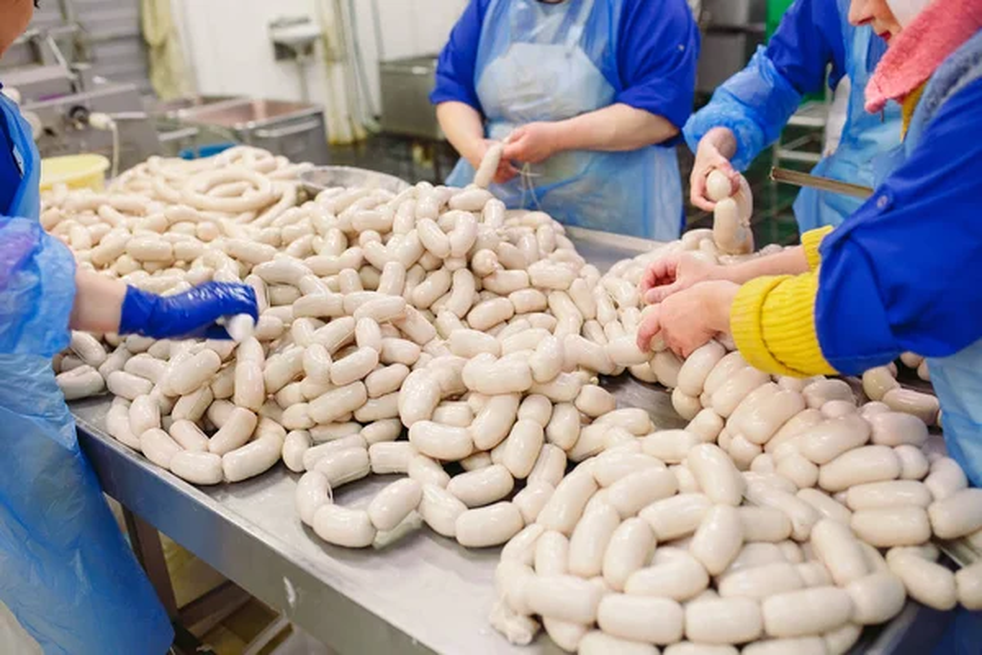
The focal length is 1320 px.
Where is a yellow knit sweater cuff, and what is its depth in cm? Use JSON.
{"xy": [779, 325], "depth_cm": 145.6}
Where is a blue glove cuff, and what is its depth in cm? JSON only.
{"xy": [187, 311], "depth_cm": 157.3}
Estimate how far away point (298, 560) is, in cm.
150.8
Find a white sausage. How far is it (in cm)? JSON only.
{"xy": [806, 611], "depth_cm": 133.7}
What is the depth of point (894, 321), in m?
1.369
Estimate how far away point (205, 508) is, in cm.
160.4
